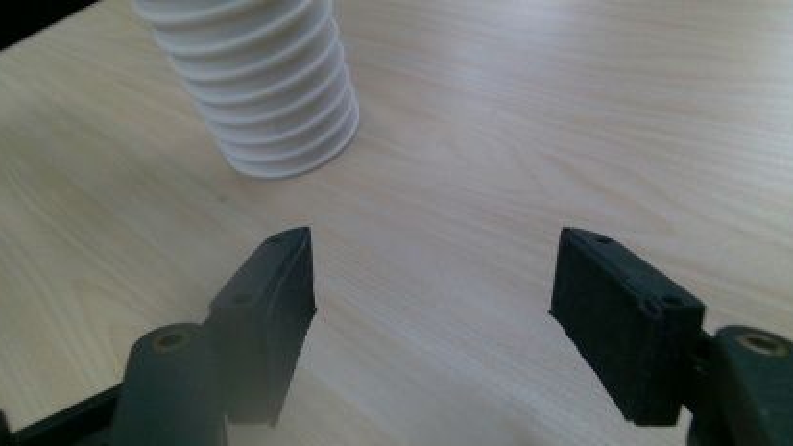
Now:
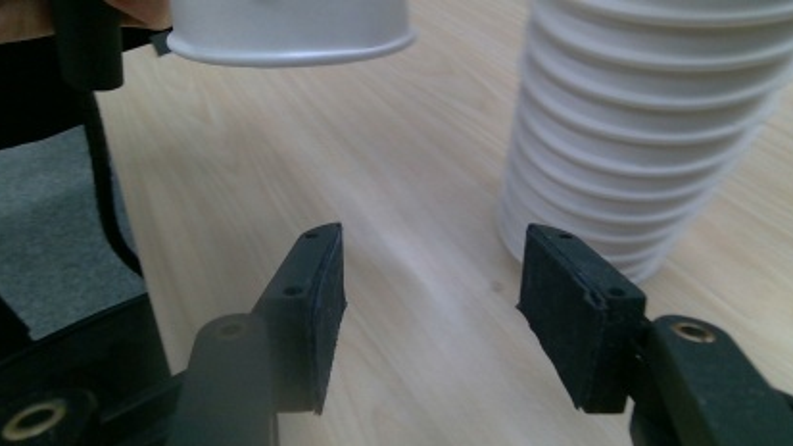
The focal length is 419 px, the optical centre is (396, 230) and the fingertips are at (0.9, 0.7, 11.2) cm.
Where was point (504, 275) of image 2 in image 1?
[230, 188]
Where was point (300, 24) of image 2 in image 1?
out of view
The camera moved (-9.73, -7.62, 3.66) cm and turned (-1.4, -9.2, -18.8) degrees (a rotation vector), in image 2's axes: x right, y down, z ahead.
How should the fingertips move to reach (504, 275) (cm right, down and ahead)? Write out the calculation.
Same point in image 1: (230, 188)
Lens distortion: small
Without the rotation = (230, 188) rotated by (1.4, 9.2, 18.8) degrees = (325, 141)
Shift in x = 325 - 504 = -179 px
Pixels from centre = 325 - 396 = -71 px
Depth = (focal length * move right - pixels from centre * move ahead) / shift = (419 * (-9.73) - (-71) * 3.66) / (-179) = (-4076.87 - (-259.86)) / (-179) = -3817.01 / (-179) = 21.3 cm
Right of the camera = (x - centre x) * depth / focal length = (504 - 396) * 21.3 / 419 = 5.5 cm
Down from the camera = (y - centre y) * depth / focal length = (275 - 230) * 21.3 / 419 = 2.3 cm
Offset = (right, down, depth) - fingertips = (5.5, 2.3, 21.3) - (0.9, 0.7, 11.2) = (4.6, 1.6, 10.1) cm
Between the fingers? no
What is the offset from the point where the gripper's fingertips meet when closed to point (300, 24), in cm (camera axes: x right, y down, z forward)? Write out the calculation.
Same point in image 1: out of view, so can't triangulate
Estimated depth ~ 11.8 cm
Right of the camera = (x - centre x) * depth / focal length = (300 - 396) * 11.8 / 419 = -2.7 cm
Down from the camera = (y - centre y) * depth / focal length = (24 - 230) * 11.8 / 419 = -5.8 cm
Offset = (right, down, depth) - fingertips = (-2.7, -5.8, 11.8) - (0.9, 0.7, 11.2) = (-3.6, -6.5, 0.6) cm
Between the fingers? no
